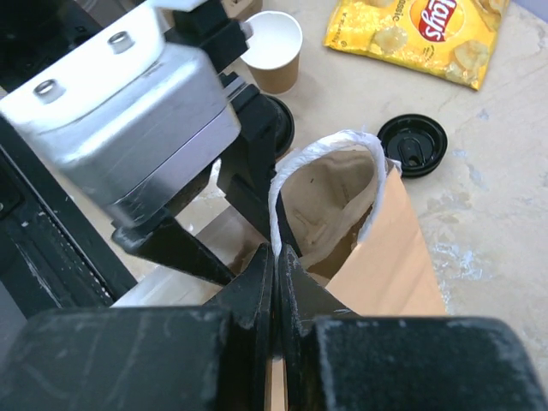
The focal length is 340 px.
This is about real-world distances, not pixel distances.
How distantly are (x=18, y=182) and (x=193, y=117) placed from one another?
1.991ft

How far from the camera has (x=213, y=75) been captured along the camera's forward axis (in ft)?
0.26

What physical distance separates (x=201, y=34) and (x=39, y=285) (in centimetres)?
54.9

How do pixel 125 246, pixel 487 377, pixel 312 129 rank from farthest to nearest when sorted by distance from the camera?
1. pixel 312 129
2. pixel 125 246
3. pixel 487 377

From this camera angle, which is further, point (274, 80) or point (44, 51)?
point (274, 80)

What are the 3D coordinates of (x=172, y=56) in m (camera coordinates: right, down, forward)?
(-0.024, -0.034, 0.074)

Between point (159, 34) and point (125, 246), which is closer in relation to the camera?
point (159, 34)

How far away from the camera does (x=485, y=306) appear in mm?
425

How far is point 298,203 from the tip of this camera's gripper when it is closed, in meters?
0.11

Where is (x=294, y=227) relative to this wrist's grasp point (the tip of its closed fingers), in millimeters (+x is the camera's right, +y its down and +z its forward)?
(12, -6, 102)

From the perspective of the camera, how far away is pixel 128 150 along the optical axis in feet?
0.23

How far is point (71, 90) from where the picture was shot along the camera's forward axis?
6.9cm

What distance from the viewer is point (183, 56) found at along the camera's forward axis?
2.92 inches

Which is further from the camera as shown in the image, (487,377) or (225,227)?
(225,227)

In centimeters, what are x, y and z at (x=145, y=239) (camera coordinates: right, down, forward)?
(-5.1, 1.1, 12.5)

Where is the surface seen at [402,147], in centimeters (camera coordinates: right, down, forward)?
(16.7, -8.7, 46.2)

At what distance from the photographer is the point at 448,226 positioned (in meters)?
0.45

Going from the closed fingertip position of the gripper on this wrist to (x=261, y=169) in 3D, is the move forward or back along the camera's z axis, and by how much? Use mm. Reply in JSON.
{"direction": "forward", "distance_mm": 19}

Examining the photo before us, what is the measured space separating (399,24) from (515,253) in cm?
36.3

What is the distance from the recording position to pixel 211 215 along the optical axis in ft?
1.61

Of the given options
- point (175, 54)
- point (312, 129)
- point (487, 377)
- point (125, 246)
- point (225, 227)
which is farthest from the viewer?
point (312, 129)

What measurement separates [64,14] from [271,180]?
0.11 metres

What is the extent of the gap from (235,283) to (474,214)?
1.469ft

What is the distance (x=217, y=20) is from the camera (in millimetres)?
81

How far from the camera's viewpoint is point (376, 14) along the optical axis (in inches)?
19.87

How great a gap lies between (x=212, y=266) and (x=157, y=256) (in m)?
0.04

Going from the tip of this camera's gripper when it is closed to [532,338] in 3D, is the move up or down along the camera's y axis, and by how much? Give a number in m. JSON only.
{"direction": "down", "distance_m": 0.140}
